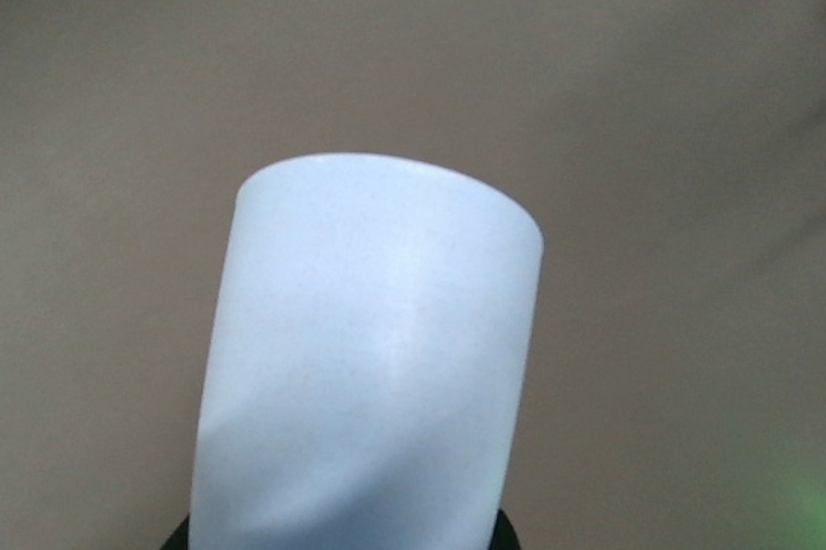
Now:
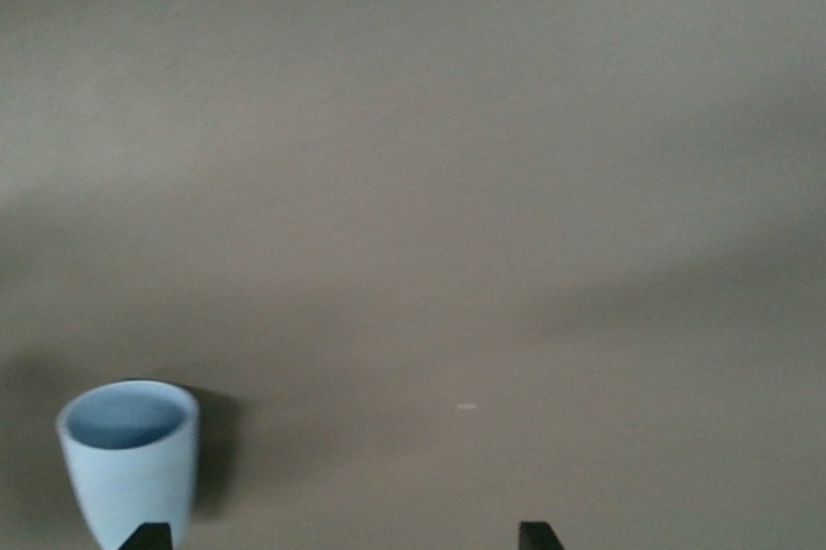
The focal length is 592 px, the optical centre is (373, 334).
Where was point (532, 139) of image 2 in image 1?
[233, 125]
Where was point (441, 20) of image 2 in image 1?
[122, 61]
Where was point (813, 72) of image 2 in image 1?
[413, 1]
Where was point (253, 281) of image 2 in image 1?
[73, 314]
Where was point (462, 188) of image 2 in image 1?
[198, 181]
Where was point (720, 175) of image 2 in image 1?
[387, 100]
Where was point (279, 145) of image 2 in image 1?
[45, 200]
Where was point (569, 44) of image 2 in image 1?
[225, 44]
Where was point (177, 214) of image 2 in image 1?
out of view
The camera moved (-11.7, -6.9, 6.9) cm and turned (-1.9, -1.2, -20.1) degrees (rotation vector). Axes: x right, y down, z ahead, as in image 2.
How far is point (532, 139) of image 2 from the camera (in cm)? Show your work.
In image 1: (233, 125)
Lens distortion: small
Corrected for the turn = (233, 125) rotated by (1.9, 1.2, 20.1) degrees = (328, 70)
Parallax in x = 328 - 532 = -204 px
Pixels from centre = 328 - 373 = -45 px
Depth = (focal length * move right - pixels from centre * move ahead) / parallax = (592 * (-11.7) - (-45) * 6.9) / (-204) = (-6926.4 - (-310.5)) / (-204) = -6615.9 / (-204) = 32.4 cm
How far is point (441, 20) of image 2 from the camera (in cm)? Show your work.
In image 1: (122, 61)
Lens distortion: small
Corrected for the turn = (122, 61) rotated by (1.9, 1.2, 20.1) degrees = (245, -30)
Parallax in x = 245 - 441 = -196 px
Pixels from centre = 245 - 373 = -128 px
Depth = (focal length * move right - pixels from centre * move ahead) / parallax = (592 * (-11.7) - (-128) * 6.9) / (-196) = (-6926.4 - (-883.2)) / (-196) = -6043.2 / (-196) = 30.8 cm
